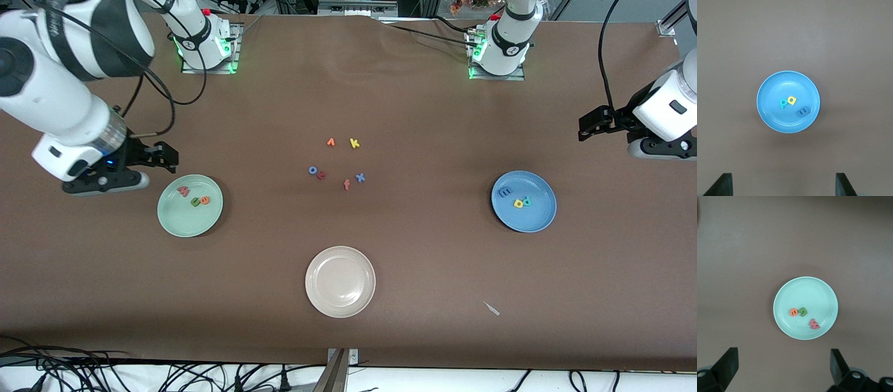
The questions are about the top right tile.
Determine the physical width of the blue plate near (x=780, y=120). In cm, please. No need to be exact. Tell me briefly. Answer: I'd put it at 20 cm.
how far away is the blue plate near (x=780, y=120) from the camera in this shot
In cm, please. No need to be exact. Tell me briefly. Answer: The depth is 58 cm.
